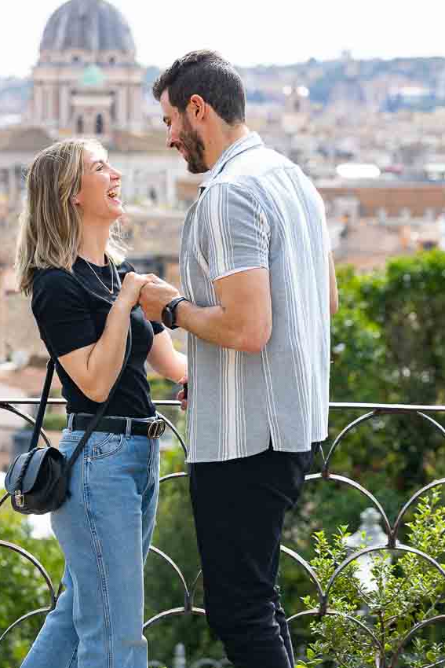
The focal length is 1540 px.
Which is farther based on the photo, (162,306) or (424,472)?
(424,472)

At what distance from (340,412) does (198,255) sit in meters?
17.0

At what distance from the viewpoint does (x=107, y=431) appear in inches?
128

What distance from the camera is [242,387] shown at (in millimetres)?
3087

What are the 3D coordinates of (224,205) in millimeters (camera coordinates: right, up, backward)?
(4, 247, -2974)

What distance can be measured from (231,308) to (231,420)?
9.6 inches

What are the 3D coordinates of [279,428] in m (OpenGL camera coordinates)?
(0.11, -0.19, -3.07)

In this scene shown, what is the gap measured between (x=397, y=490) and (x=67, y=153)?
59.7 ft

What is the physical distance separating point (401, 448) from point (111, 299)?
1844 cm

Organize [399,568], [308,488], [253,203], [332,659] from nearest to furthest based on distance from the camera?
[253,203] → [332,659] → [399,568] → [308,488]

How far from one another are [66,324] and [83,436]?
24 cm

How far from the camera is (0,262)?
2423 inches

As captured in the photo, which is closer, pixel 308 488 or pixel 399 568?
pixel 399 568

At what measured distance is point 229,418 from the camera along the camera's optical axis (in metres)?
3.08

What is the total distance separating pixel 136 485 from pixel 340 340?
17.7 metres

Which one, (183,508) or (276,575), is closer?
(276,575)

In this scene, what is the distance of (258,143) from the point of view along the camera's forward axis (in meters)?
3.14

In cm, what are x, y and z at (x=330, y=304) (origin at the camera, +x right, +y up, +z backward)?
(24, 6, -338)

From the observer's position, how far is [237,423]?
307 cm

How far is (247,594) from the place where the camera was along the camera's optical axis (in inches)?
123

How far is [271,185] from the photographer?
304 centimetres

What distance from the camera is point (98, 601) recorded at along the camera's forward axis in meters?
3.24

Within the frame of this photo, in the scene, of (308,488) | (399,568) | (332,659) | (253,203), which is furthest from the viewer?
(308,488)
